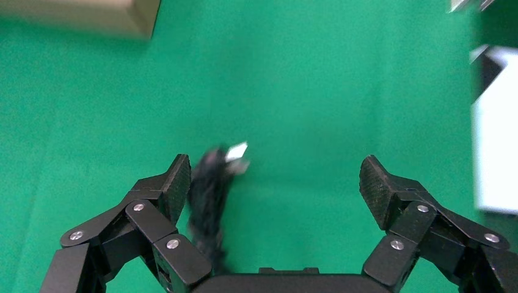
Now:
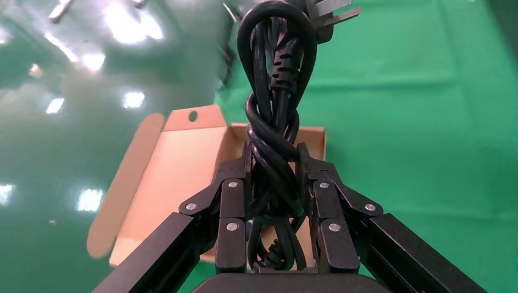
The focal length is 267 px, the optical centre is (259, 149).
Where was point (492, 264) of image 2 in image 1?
[381, 13]
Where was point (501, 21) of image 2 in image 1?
out of view
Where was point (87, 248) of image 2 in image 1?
out of view
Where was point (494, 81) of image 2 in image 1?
out of view
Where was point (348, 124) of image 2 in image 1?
out of view
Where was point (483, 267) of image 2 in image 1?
[371, 16]
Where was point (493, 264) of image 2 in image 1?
[382, 13]
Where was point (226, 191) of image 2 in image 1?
on the gripper
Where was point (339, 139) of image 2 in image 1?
out of view
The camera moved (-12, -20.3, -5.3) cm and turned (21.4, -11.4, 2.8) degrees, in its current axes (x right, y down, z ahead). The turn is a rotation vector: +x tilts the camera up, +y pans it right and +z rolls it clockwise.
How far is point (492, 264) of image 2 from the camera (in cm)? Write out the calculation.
Match in image 1: (381, 13)
Lens distortion: small
Corrected for the turn = (381, 13) rotated by (-21.4, 11.4, -2.8) degrees = (428, 108)
Disparity in y = 108 - 264 = -156 px
Pixels from centre = 108 - 149 = -41 px
Depth = (focal length * move down - pixels from centre * move ahead) / disparity = (267 * (-20.3) - (-41) * (-5.3)) / (-156) = (-5420.1 - 217.3) / (-156) = -5637.4 / (-156) = 36.1 cm
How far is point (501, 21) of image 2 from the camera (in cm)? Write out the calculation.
Match in image 1: out of view, so can't triangulate
Depth by eye: about 54.1 cm
